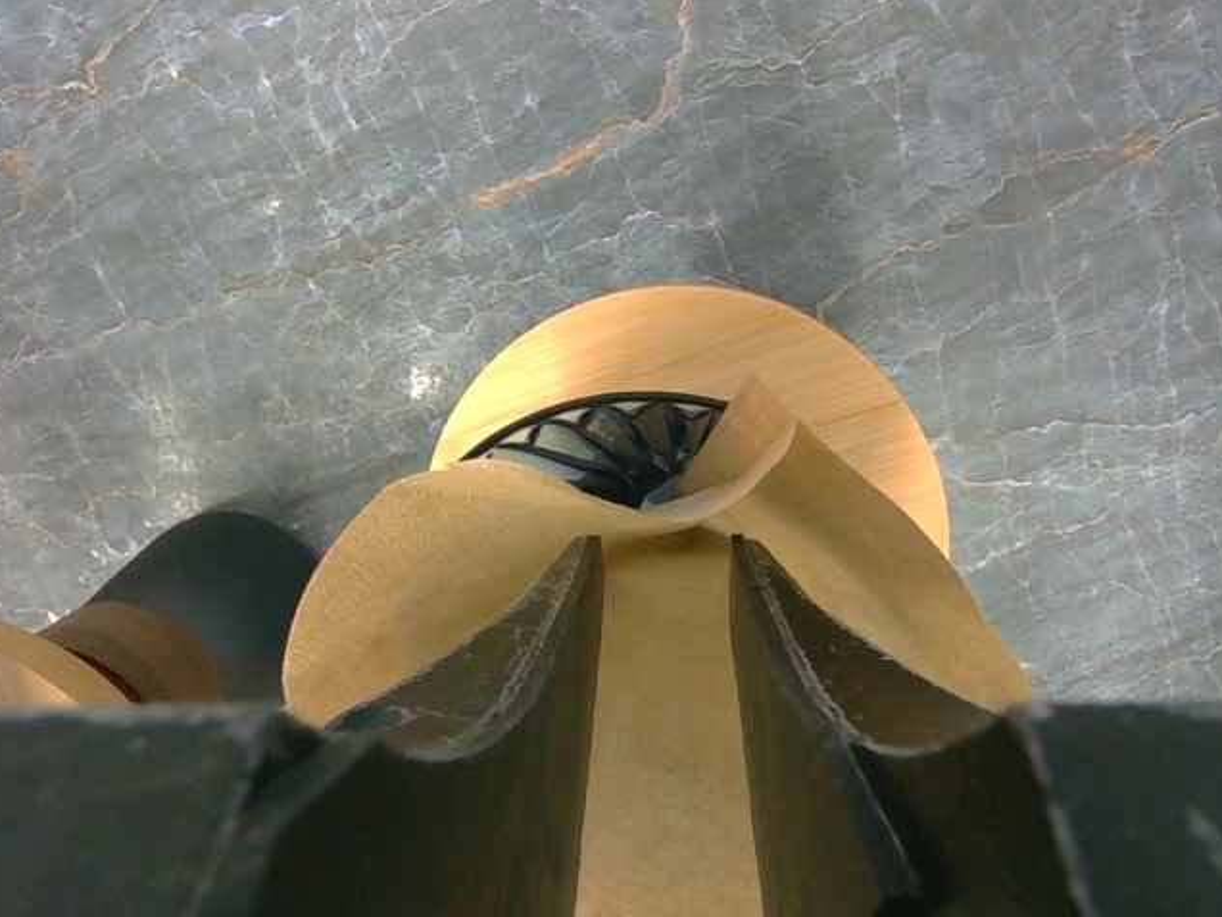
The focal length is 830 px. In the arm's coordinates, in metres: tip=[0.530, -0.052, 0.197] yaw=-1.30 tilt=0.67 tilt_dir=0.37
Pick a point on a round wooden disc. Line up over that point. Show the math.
Round wooden disc: at (663, 339)
Going straight down, the gripper lands at: (663, 555)
Offset right in the image ≈ -0.002 m
Offset up in the image ≈ 0.036 m
Image right, in the arm's axes = (cos(yaw), sin(yaw)) = (cos(-1.30), sin(-1.30)) = (0.267, -0.964)
Image up, in the arm's axes = (-sin(yaw), cos(yaw)) = (0.964, 0.267)
Move = offset right × image right + offset up × image up = -0.002 × (0.267, -0.964) + 0.036 × (0.964, 0.267) = (0.034, 0.012) m
Goal = tip + move = (0.530, -0.052) + (0.034, 0.012) = (0.564, -0.040) m
Length of the move = √(0.034² + 0.012²) = 0.036 m
Lined up to begin with (within 0.02 m)? 0.036 ≥ 0.02, so no
